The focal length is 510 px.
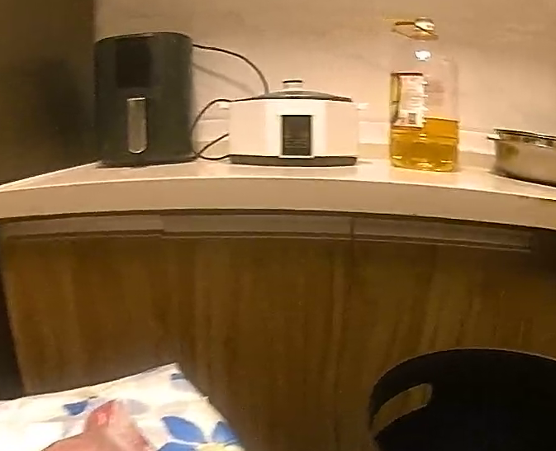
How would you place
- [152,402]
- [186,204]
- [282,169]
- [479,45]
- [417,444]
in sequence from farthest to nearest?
[479,45] > [282,169] > [186,204] > [152,402] > [417,444]

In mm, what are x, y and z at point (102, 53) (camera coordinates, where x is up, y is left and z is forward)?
(402, 377, 1054)

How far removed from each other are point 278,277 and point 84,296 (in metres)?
0.33

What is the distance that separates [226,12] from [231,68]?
0.519 feet

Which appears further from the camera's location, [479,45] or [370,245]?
[479,45]

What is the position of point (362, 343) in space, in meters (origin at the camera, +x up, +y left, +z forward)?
(-0.188, -0.138, 0.804)

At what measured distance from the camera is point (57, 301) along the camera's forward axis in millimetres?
829

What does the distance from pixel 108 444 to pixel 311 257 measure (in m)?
0.56

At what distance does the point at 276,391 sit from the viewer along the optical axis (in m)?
0.83

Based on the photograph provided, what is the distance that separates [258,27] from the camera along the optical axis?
4.118ft

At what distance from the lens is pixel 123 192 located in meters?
0.77

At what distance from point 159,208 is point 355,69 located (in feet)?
2.36

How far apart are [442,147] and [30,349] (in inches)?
36.54

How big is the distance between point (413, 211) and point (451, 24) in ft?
2.47

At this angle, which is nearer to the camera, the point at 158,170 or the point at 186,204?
the point at 186,204

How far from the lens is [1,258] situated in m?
0.82

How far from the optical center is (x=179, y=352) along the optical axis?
82.9cm

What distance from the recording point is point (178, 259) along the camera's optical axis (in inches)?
31.50

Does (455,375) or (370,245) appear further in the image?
(370,245)

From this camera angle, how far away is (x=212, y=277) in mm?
802

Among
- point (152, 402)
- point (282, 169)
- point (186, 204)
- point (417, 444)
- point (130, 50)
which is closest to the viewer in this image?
point (417, 444)

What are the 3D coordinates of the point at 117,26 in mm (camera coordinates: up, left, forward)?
(561, 416, 1268)

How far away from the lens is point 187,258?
0.80 m
